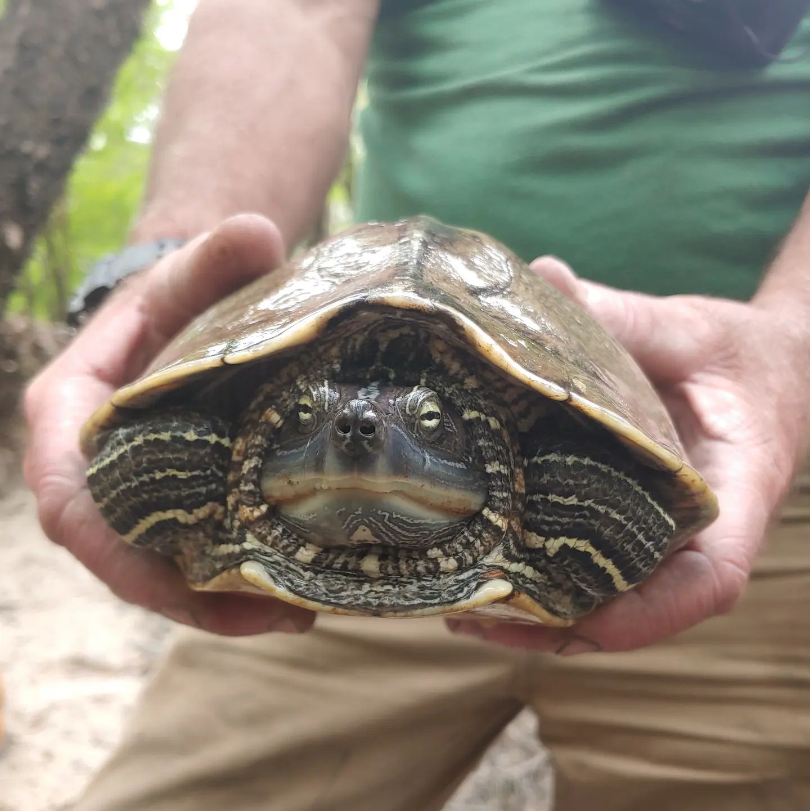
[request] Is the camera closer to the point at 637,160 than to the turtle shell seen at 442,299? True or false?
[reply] False.
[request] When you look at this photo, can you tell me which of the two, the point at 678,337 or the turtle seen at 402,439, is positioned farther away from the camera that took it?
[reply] The point at 678,337.
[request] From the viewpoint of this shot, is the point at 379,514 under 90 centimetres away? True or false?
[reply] True.
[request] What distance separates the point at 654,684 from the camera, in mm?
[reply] The camera is 504 millimetres from the point at 654,684.
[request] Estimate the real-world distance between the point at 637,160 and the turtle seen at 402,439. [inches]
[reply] Estimated: 9.6 inches.
